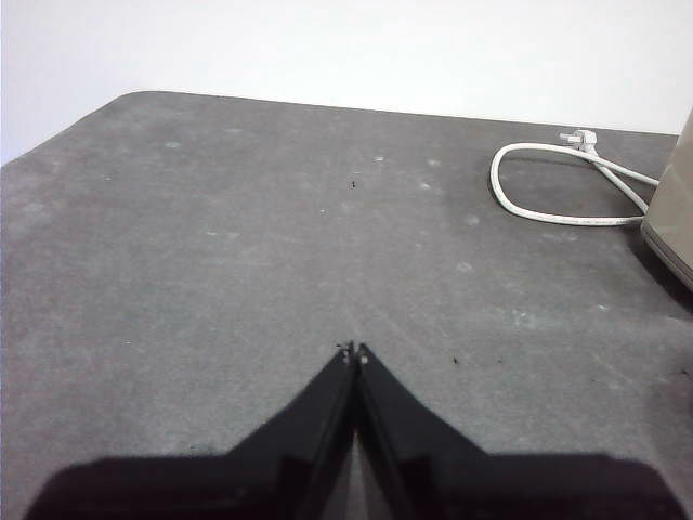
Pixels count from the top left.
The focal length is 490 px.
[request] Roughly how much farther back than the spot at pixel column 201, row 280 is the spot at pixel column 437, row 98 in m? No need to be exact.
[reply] ~0.38 m.
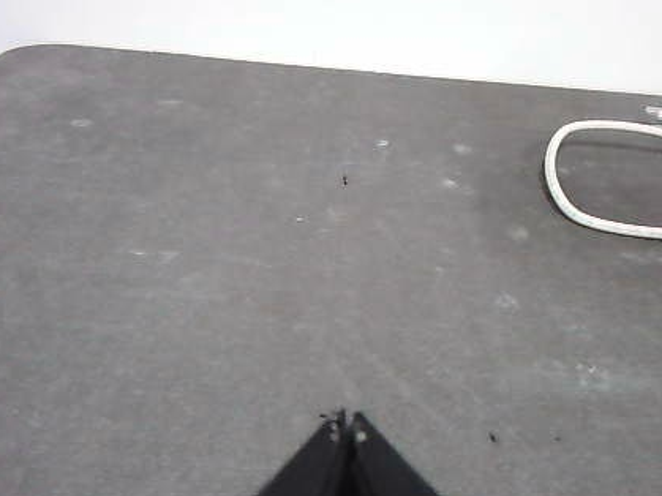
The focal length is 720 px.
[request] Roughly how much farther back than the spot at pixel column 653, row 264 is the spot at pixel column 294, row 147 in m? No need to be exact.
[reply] ~0.13 m.
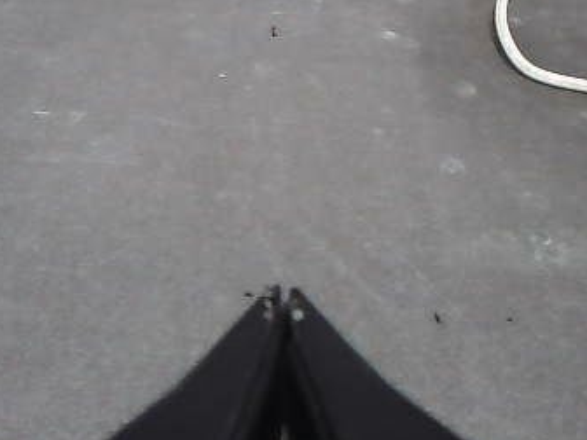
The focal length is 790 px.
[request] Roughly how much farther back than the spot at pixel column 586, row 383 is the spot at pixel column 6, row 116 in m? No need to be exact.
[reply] ~0.11 m.
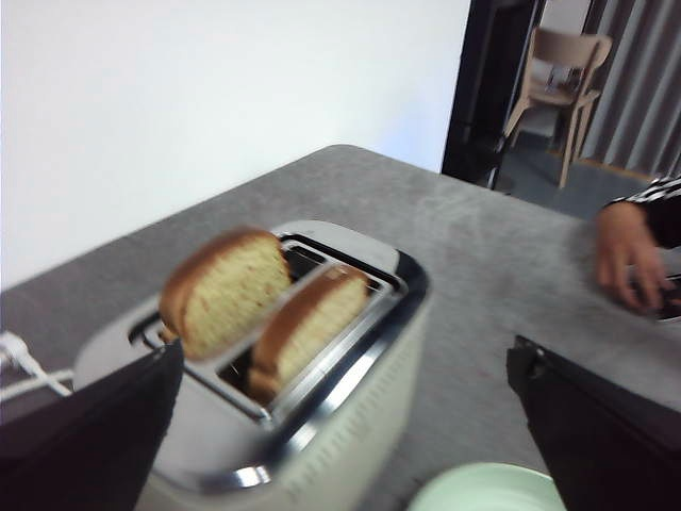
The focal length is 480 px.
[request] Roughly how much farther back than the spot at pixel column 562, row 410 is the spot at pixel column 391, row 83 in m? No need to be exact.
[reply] ~1.13 m.
